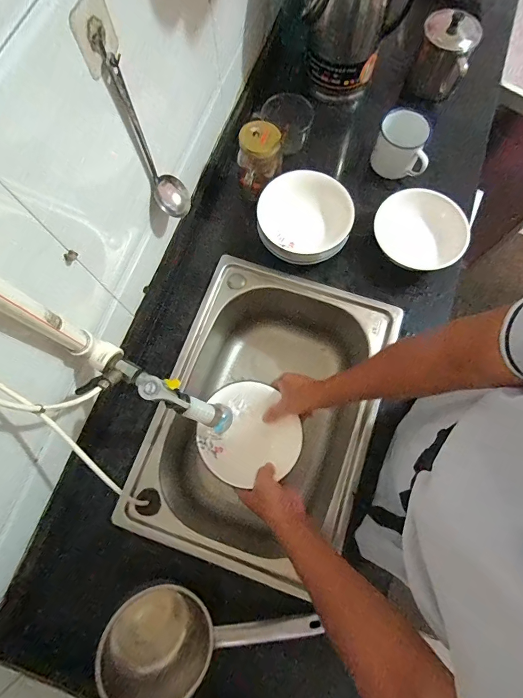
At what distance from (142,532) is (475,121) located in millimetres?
1106

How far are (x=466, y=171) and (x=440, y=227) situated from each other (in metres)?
0.45

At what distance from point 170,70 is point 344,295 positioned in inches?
18.71

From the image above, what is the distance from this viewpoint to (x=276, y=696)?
0.54 metres

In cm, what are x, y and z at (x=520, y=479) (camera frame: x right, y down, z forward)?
(17.1, 8.6, 23.9)

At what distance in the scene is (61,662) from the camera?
1.622ft

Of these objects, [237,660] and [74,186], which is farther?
[74,186]

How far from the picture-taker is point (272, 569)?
1.815 ft

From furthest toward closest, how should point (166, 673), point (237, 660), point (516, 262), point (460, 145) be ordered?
point (516, 262) → point (460, 145) → point (237, 660) → point (166, 673)

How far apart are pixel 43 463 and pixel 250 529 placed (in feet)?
1.13

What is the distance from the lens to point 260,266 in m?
0.69

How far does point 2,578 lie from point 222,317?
557mm

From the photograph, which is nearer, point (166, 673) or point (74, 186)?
point (166, 673)

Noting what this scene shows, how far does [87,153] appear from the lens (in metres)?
0.67

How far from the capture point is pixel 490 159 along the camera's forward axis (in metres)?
0.92

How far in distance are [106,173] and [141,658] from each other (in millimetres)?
798

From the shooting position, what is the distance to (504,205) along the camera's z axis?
40.06 inches

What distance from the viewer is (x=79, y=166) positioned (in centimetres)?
67.5

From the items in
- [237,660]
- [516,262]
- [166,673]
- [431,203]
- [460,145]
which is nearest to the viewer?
[166,673]

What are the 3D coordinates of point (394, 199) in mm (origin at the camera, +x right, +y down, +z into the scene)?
(241, -271, 657)

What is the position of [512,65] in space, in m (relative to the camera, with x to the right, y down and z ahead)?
(1.102, -1.248, 1.593)

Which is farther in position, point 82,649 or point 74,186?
point 74,186

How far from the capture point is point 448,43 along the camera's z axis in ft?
2.29
